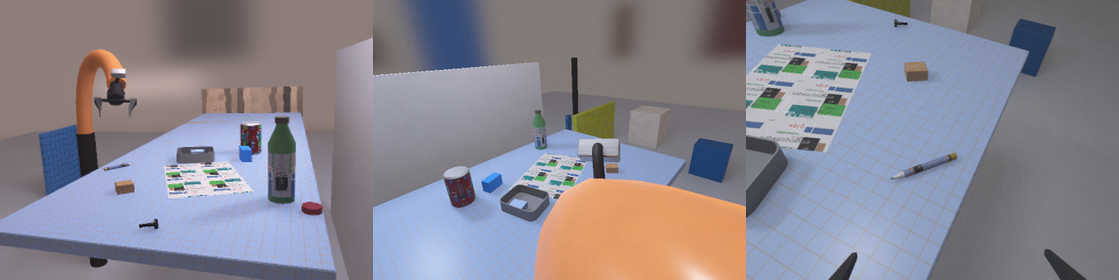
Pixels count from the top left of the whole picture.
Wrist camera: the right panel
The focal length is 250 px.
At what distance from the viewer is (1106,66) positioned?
6.901 feet

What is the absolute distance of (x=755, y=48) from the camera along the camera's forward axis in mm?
548

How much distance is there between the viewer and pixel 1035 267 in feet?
3.124

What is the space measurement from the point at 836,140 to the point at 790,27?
0.423 m

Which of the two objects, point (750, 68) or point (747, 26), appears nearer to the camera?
point (750, 68)

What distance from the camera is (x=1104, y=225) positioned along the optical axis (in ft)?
3.599

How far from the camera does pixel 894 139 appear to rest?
0.395 meters

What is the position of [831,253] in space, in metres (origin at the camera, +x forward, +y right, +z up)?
(0.272, -0.110, -0.124)

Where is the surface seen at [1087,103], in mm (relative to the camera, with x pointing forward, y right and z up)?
(1713, 1061, 246)

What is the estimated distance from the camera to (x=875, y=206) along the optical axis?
1.034 feet

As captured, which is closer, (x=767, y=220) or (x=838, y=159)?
(x=767, y=220)

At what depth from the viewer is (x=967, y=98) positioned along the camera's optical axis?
48.3cm

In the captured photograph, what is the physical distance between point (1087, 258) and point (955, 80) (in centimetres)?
94.1

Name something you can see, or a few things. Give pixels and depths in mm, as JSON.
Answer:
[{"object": "pen", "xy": [925, 166], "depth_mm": 352}, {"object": "bolt", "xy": [899, 23], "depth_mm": 669}, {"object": "block", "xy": [915, 71], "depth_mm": 493}]

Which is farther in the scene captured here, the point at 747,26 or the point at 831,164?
the point at 747,26

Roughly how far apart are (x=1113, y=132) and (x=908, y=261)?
1692 millimetres

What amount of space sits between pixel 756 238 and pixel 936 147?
250 millimetres

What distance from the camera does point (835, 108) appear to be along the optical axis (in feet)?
1.424
